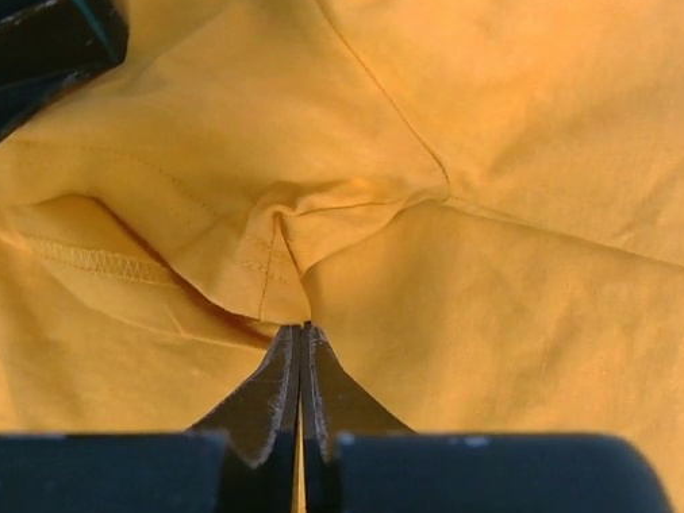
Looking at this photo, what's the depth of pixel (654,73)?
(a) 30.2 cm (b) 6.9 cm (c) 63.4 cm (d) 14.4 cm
d
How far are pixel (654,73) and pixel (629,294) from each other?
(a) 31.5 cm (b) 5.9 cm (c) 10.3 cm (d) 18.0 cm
b
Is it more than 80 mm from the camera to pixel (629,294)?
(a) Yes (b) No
a
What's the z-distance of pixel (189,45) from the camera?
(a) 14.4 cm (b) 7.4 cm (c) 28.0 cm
a
